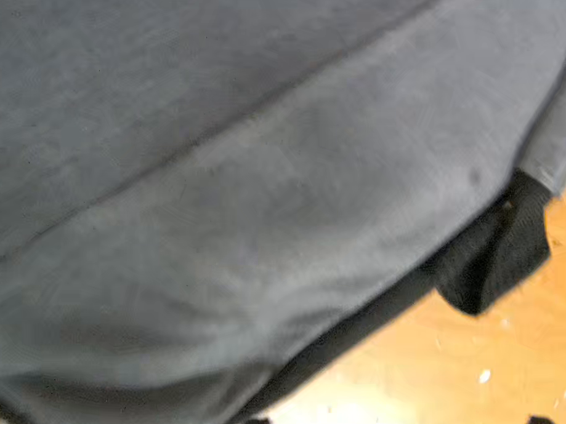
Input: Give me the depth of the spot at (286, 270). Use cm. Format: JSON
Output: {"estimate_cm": 13.9}
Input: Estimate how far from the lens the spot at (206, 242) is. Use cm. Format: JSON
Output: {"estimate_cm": 13.4}
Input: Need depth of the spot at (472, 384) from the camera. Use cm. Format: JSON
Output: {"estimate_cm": 18.0}
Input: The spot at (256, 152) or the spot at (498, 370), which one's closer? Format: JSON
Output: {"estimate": "spot at (256, 152)"}
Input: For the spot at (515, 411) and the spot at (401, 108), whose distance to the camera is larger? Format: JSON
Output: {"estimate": "spot at (515, 411)"}
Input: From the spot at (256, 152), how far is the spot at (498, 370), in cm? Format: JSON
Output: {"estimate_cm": 15.0}
